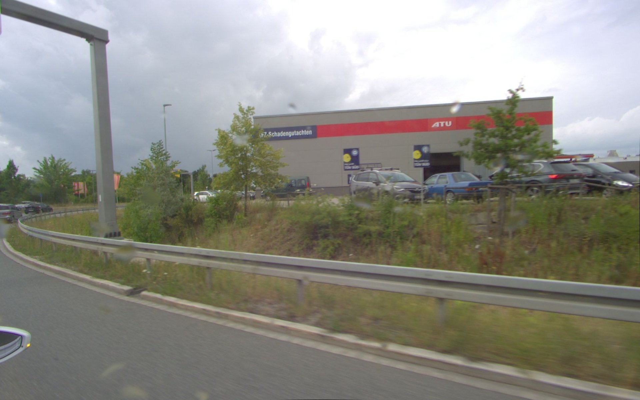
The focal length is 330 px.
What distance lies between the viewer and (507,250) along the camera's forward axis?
990cm

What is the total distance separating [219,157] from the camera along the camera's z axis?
13995 millimetres

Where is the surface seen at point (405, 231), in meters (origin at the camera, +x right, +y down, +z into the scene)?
(2.82, 0.80, 10.82)

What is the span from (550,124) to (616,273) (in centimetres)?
2085

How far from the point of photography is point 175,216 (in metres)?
18.1

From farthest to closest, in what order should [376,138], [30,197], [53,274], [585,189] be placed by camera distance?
[30,197] → [376,138] → [585,189] → [53,274]

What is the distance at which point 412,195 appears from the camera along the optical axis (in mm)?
12918

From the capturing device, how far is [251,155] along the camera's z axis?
14.9 m

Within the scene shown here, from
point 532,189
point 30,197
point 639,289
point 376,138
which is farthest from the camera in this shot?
point 30,197

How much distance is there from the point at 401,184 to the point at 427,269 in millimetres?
4521

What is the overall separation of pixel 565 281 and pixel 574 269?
61 cm

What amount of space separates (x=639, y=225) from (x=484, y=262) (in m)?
4.98

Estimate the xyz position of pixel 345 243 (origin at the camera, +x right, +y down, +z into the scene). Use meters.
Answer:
(0.83, 1.18, 10.91)

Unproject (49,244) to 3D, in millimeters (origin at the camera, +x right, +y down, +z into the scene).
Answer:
(-9574, 1288, 11555)

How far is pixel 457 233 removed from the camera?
1053 cm

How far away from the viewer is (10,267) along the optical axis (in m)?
8.62

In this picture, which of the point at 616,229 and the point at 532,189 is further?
the point at 532,189

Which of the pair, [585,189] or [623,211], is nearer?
[623,211]

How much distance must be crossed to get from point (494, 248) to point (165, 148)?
24707mm

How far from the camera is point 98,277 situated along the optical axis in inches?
272

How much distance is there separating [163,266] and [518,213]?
10893mm

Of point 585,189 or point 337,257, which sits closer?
point 337,257

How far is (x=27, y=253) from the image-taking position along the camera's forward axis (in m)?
10.2
